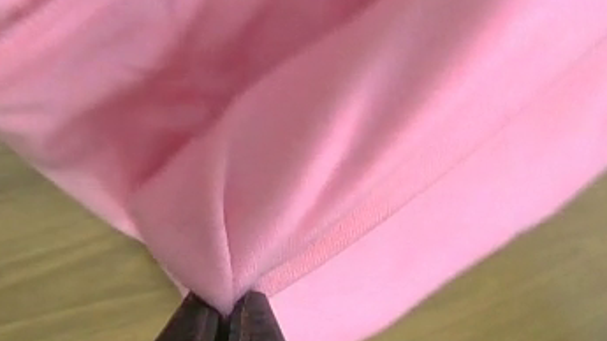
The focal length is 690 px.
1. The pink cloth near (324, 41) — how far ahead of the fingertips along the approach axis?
About 7.7 cm
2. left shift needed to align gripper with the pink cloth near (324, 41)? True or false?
False
